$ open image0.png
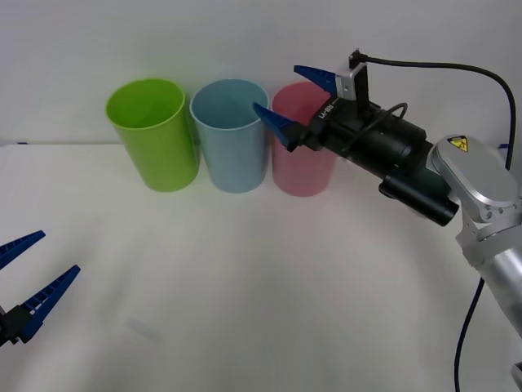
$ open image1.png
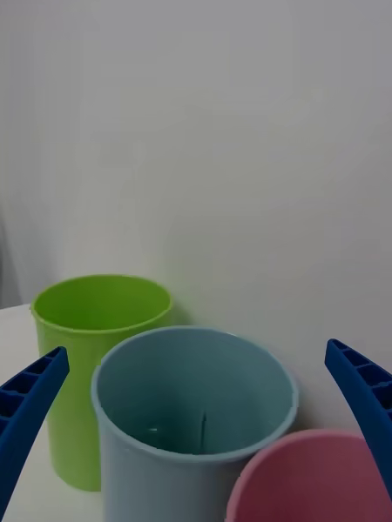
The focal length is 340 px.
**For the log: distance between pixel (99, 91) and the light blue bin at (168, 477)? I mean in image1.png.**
54.1 cm

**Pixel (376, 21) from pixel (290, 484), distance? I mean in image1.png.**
31.4 cm

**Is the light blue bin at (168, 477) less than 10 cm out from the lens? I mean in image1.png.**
Nope

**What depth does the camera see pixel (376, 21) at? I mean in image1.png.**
22.6 cm

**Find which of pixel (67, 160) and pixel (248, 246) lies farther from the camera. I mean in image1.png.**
Pixel (67, 160)

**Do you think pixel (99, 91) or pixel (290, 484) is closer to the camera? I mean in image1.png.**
Pixel (290, 484)

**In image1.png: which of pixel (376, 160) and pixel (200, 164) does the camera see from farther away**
Pixel (200, 164)

